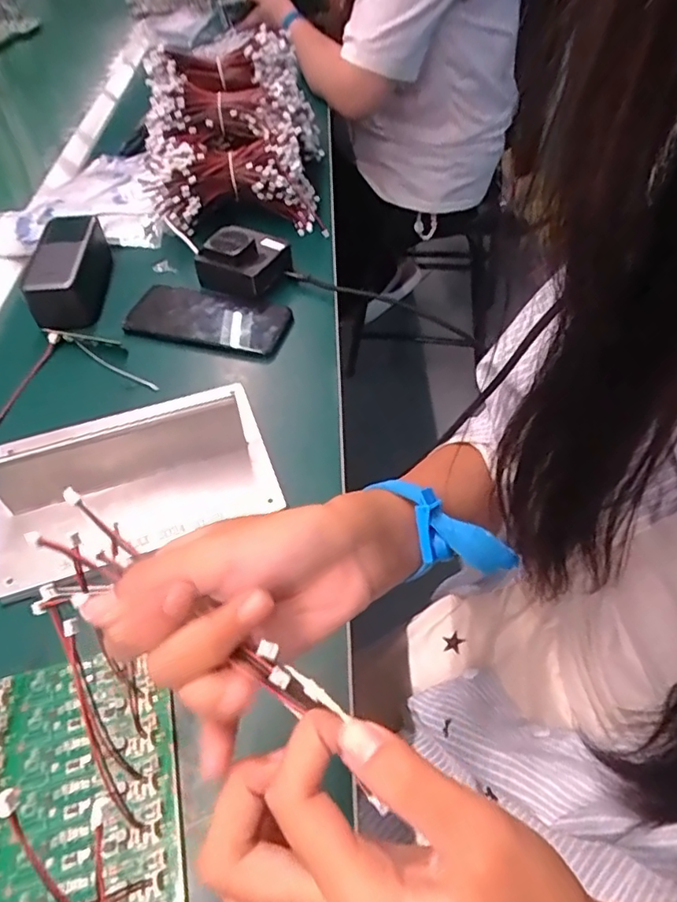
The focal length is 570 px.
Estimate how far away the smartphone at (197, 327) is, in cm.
55.8
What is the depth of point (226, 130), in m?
0.592
